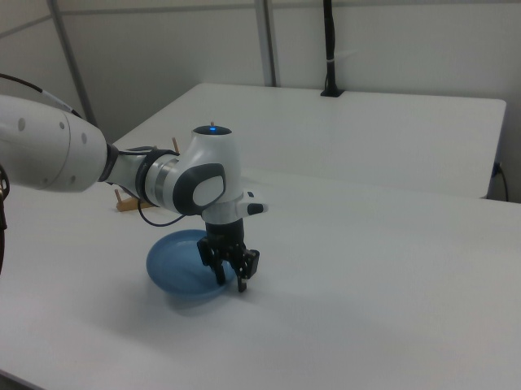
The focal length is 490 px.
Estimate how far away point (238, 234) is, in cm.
95.7
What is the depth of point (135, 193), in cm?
87.6
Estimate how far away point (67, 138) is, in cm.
61.7
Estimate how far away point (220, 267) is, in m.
1.043
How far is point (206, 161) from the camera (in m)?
0.840
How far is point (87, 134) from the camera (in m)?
0.641
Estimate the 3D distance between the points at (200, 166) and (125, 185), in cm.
14.4
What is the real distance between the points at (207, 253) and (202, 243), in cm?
2.7
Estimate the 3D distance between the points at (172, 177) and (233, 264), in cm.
26.1
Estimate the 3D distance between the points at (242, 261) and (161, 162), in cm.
28.5
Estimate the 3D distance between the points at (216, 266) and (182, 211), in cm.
23.6
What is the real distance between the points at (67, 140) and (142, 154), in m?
0.253
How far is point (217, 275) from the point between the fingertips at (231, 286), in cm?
3.9
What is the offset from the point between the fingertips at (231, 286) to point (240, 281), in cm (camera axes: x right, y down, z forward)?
2.0, -1.7, -3.8
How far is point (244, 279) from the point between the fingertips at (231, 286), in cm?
5.3
